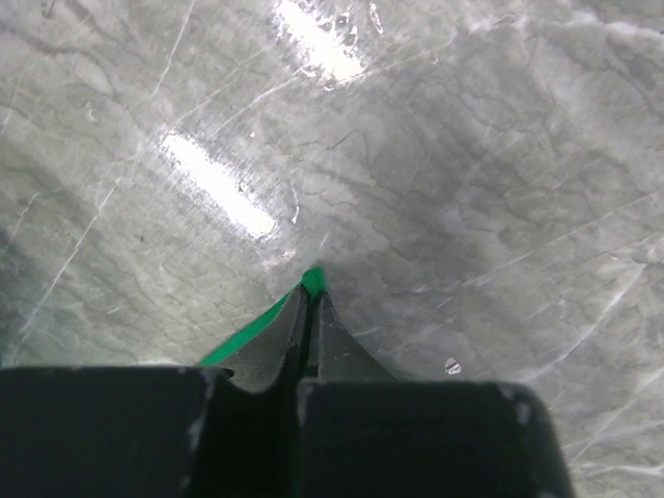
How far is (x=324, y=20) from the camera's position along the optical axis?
0.401ft

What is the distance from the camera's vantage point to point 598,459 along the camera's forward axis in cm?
16.4

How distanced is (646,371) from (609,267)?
4.6 centimetres

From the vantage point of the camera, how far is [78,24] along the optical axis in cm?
13.0

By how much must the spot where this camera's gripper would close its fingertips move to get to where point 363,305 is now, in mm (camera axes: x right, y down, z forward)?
(18, 2, 3)

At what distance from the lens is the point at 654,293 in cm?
13.9

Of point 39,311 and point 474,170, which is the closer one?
point 474,170

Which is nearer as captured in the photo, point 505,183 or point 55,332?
point 505,183

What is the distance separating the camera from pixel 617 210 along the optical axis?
0.132 meters

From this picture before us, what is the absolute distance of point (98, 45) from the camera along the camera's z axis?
13.1cm

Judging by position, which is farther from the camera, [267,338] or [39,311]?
[39,311]

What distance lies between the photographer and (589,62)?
4.68 inches

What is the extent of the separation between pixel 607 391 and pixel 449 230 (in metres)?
0.090

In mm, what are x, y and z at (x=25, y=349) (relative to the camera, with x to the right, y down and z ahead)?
(-133, 43, 175)

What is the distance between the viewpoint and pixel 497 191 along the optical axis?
0.438ft

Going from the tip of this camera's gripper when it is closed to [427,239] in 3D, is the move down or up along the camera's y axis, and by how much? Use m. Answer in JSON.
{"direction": "up", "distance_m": 0.022}

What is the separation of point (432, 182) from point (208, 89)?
80 mm

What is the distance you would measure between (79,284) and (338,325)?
117 mm

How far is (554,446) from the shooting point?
0.031m

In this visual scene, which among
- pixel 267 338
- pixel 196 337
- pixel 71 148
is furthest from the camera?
pixel 196 337

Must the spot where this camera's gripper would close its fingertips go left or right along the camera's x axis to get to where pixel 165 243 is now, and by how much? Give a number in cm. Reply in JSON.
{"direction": "left", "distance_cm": 5.6}

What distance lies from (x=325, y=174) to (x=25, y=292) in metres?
0.134

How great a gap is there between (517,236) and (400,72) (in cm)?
6.7

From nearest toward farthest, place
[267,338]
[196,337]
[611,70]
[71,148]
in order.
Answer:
[267,338], [611,70], [71,148], [196,337]

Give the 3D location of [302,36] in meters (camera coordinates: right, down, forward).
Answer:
(-0.009, -0.066, 0.124)

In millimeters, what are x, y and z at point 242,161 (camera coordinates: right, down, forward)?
(-30, -31, 139)

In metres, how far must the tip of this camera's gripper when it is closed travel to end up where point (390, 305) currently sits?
0.028
